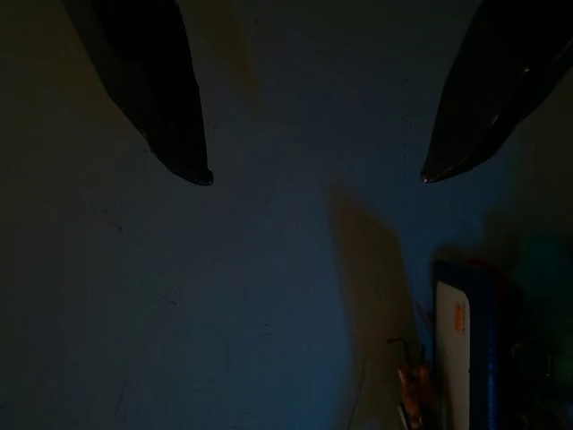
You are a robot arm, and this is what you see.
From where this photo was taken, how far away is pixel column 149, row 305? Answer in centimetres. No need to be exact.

17

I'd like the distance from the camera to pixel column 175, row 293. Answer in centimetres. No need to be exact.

17

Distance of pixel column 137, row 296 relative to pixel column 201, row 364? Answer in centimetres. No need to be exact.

4

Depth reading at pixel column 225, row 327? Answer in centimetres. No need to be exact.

17

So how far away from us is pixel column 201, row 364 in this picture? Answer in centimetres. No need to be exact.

17

